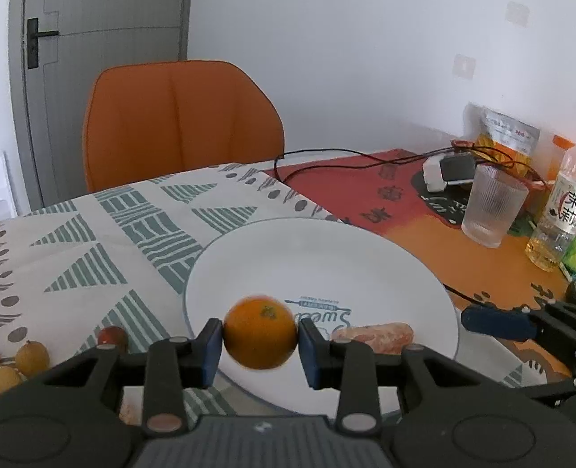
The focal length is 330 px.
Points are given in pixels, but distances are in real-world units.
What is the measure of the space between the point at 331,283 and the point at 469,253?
23.4 cm

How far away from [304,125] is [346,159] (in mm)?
483

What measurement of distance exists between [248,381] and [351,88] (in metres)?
0.894

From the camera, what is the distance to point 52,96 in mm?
1093

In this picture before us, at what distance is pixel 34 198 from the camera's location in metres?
1.224

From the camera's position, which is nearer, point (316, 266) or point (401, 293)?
point (401, 293)

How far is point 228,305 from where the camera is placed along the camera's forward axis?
23.7 cm

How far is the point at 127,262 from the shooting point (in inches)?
11.02

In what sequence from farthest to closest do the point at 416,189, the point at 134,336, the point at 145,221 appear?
1. the point at 416,189
2. the point at 145,221
3. the point at 134,336

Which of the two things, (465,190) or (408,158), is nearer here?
(465,190)

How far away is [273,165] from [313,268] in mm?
303

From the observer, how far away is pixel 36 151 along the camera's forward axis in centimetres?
114.6

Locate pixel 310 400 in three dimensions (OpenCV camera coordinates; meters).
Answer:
(0.014, 0.093, 0.170)

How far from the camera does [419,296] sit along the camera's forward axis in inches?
10.26

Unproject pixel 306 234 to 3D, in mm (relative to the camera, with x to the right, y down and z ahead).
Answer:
(18, 1, 312)

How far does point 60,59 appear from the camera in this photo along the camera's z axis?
3.423ft

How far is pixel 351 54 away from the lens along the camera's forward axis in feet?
2.751

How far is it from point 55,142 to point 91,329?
142.8cm

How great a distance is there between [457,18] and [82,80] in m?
1.446

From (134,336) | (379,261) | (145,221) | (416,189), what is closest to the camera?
(134,336)

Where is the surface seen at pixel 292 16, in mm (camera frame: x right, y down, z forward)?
(29, -720, 931)

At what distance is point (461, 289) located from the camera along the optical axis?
33.1cm

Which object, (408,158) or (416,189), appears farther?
(408,158)
